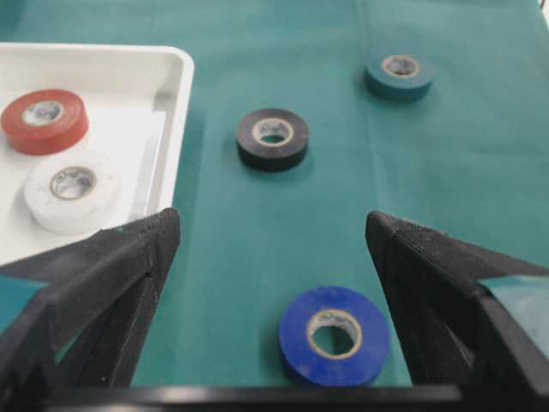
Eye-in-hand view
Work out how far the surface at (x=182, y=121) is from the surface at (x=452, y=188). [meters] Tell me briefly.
It's about 0.244 m.
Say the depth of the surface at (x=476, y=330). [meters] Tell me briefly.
The camera is 0.096 m from the surface at (x=476, y=330).
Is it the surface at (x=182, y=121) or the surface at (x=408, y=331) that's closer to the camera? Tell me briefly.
The surface at (x=408, y=331) is nearer the lens.
